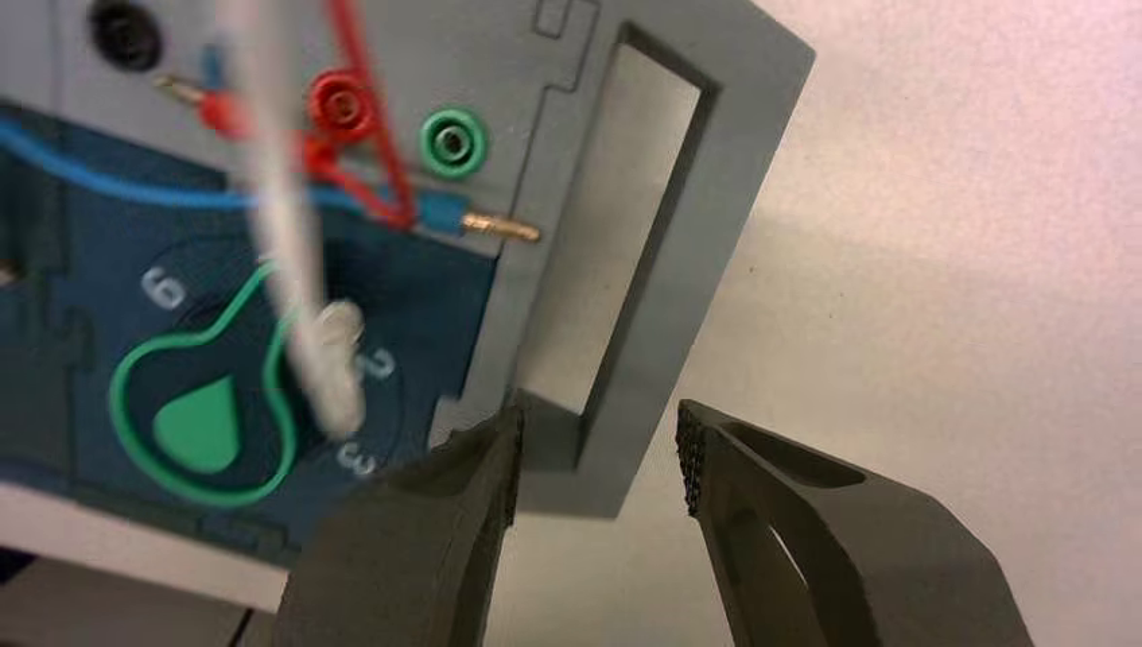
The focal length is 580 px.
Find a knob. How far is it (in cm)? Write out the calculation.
Pixel: (202, 406)
Edges: (178, 328), (278, 485)
Size in pixels = √((278 − 178)² + (485 − 328)²) = 186 px
Real size ≈ 3.9 cm
Depth = focal length × real size ÷ size in pixels = 580 × 3.9 ÷ 186 = 12.2 cm
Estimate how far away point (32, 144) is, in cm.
12.1
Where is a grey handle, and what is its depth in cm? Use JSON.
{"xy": [672, 271], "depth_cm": 12.3}
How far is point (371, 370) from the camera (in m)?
0.136
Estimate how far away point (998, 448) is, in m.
0.223
